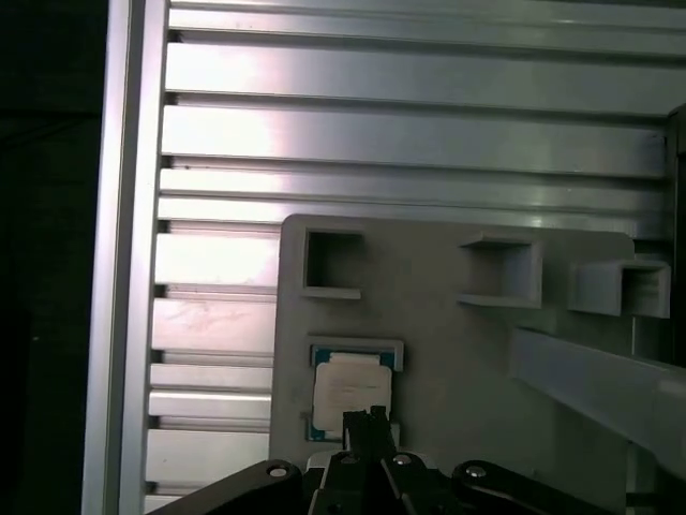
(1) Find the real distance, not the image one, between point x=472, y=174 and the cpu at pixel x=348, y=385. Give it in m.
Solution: approx 0.149 metres
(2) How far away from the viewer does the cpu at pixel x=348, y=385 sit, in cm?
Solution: The depth is 23.9 centimetres.
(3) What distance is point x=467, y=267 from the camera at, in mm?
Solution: Estimated at 257 millimetres.
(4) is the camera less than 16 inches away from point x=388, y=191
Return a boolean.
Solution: True
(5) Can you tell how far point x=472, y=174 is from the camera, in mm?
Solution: 267 millimetres or so.
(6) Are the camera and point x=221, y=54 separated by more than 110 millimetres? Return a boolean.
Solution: True
